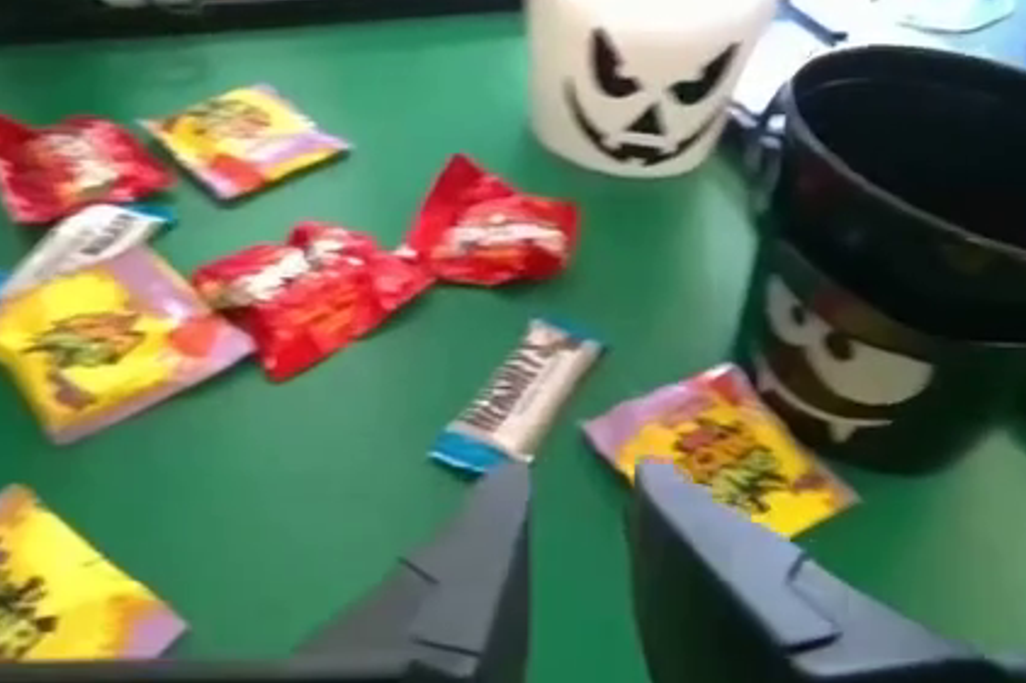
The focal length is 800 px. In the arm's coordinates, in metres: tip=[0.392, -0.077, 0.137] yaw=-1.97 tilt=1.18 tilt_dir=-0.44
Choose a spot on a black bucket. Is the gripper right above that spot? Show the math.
Black bucket: pixel (976, 198)
Spot straight below the gripper: below the image
Error right in the image ≈ 0.194 m
Error up in the image ≈ 0.228 m
Image right, in the arm's axes = (cos(yaw), sin(yaw)) = (cos(-1.97), sin(-1.97)) = (-0.389, -0.921)
Image up, in the arm's axes = (-sin(yaw), cos(yaw)) = (0.921, -0.389)
Move = error right * image right + error up * image up = 0.194 * (-0.389, -0.921) + 0.228 * (0.921, -0.389) = (0.135, -0.267) m
New position = tip + move = (0.392, -0.077) + (0.135, -0.267) = (0.527, -0.344) m
Distance to move = sqrt(0.135^2 + (-0.267)^2) = 0.299 m
Lined up (within 0.02 m)? 0.299 >= 0.02, so no
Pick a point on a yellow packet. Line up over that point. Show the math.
Yellow packet: pixel (701, 426)
Spot straight below the gripper: below the image
Error right in the image ≈ 0.073 m
Error up in the image ≈ 0.137 m
Image right, in the arm's axes = (cos(yaw), sin(yaw)) = (cos(-1.97), sin(-1.97)) = (-0.389, -0.921)
Image up, in the arm's axes = (-sin(yaw), cos(yaw)) = (0.921, -0.389)
Move = error right * image right + error up * image up = 0.073 * (-0.389, -0.921) + 0.137 * (0.921, -0.389) = (0.098, -0.121) m
New position = tip + move = (0.392, -0.077) + (0.098, -0.121) = (0.490, -0.198) m
Distance to move = sqrt(0.098^2 + (-0.121)^2) = 0.156 m
Lined up to begin with (within 0.02 m)? 0.156 >= 0.02, so no
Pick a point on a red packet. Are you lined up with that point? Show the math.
Red packet: pixel (489, 236)
Spot straight below the gripper: below the image
Error right in the image ≈ -0.011 m
Error up in the image ≈ 0.242 m
Image right, in the arm's axes = (cos(yaw), sin(yaw)) = (cos(-1.97), sin(-1.97)) = (-0.389, -0.921)
Image up, in the arm's axes = (-sin(yaw), cos(yaw)) = (0.921, -0.389)
Move = error right * image right + error up * image up = -0.011 * (-0.389, -0.921) + 0.242 * (0.921, -0.389) = (0.227, -0.084) m
New position = tip + move = (0.392, -0.077) + (0.227, -0.084) = (0.619, -0.161) m
Distance to move = sqrt(0.227^2 + (-0.084)^2) = 0.242 m
Lined up (within 0.02 m)? 0.242 >= 0.02, so no
